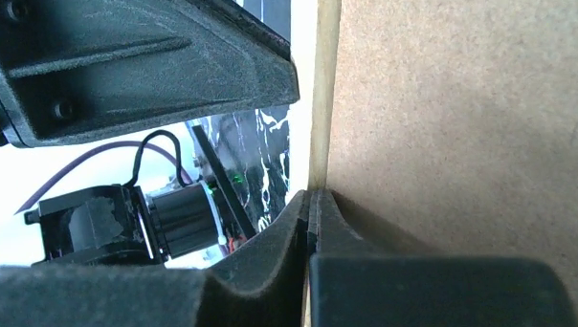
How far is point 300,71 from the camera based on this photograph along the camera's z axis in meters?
0.128

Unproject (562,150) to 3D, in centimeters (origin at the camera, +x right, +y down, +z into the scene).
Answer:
(4.4, -0.2, 6.2)

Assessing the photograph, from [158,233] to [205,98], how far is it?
0.268 metres

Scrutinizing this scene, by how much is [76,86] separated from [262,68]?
2.37 inches

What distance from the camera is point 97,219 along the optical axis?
13.78 inches

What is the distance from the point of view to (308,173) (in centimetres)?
14.8

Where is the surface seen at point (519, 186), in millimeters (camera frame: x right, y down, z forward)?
(42, 4, 72)

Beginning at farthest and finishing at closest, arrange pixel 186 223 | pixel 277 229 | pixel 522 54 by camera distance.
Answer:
pixel 186 223 → pixel 277 229 → pixel 522 54

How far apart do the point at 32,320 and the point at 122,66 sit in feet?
0.365

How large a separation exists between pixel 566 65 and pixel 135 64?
0.116m

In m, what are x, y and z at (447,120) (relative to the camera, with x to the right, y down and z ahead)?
(0.034, -0.009, 0.085)

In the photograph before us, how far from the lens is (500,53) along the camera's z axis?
68 millimetres

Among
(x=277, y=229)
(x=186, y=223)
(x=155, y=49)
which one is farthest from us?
(x=186, y=223)

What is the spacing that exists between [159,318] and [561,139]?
0.063m

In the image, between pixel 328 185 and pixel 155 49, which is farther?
pixel 328 185

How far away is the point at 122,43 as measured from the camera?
0.416 feet

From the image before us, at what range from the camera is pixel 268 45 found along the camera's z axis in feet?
0.424

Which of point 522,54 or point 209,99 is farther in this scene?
point 209,99

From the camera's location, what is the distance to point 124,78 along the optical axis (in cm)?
13.4

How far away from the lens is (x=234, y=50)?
0.125m

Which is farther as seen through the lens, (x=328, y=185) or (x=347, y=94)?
(x=328, y=185)

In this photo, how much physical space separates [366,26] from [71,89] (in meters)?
0.096

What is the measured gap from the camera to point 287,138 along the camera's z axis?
199 mm
